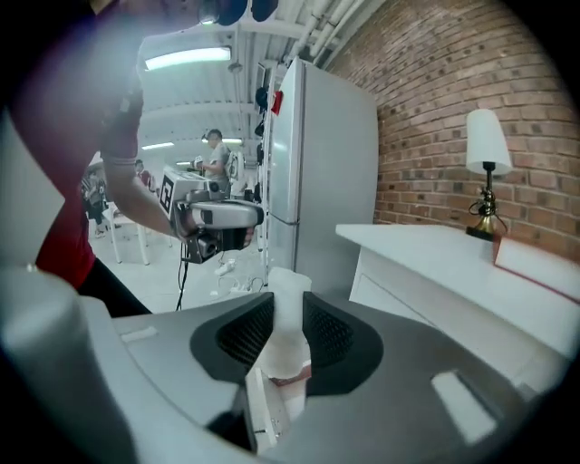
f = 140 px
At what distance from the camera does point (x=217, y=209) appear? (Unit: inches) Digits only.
7
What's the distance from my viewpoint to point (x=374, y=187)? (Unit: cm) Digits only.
71
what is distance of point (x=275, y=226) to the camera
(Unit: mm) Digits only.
799
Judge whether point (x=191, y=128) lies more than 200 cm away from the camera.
Yep
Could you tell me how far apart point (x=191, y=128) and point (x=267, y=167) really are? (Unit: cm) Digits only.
392
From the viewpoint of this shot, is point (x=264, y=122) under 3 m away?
Yep
